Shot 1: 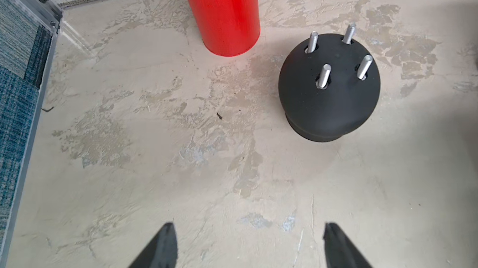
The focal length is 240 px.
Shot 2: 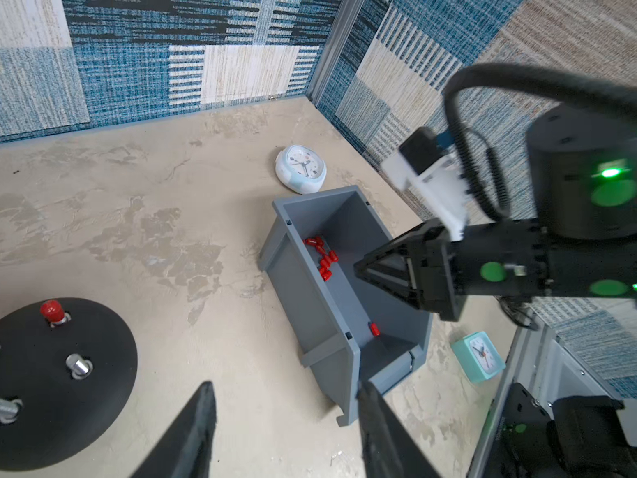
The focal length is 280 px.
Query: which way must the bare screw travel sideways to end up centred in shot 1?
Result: left
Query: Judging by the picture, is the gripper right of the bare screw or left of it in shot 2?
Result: right
